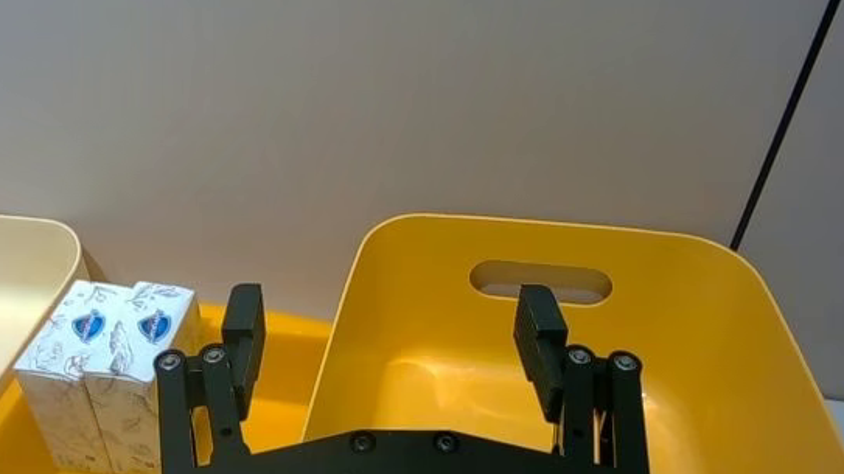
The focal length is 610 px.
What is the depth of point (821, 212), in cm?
29.8
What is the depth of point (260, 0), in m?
0.294
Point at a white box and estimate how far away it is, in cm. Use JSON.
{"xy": [159, 317], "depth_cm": 31.4}
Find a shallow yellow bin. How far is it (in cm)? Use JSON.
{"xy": [749, 468], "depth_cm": 28.3}
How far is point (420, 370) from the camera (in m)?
0.400
